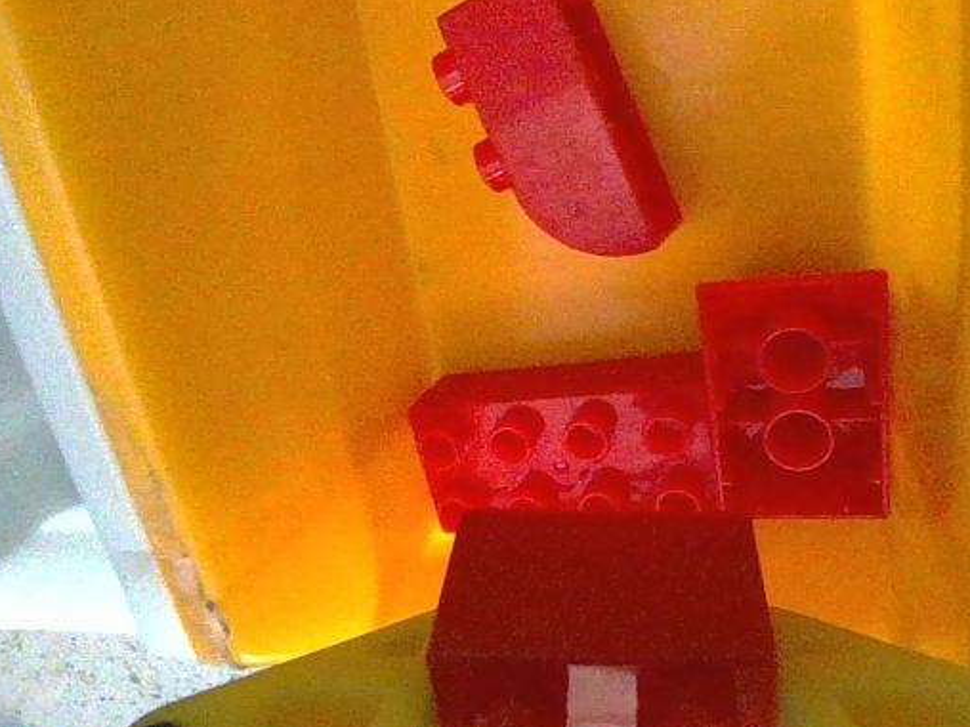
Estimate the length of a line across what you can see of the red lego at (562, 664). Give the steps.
True size ≈ 3.3 cm
Opposite edges: (428, 664), (778, 664)
Apparent size = 778 - 428 = 350 px
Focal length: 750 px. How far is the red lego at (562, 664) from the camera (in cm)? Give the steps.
Distance = focal length × true size / apparent size = 750 × 3.3 / 350 = 7.1 cm
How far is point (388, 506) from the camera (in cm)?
15.4
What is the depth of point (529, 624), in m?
0.073
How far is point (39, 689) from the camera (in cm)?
27.2
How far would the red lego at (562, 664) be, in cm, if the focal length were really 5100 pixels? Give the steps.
Distance = focal length × true size / apparent size = 5100 × 3.3 / 350 = 48.1 cm
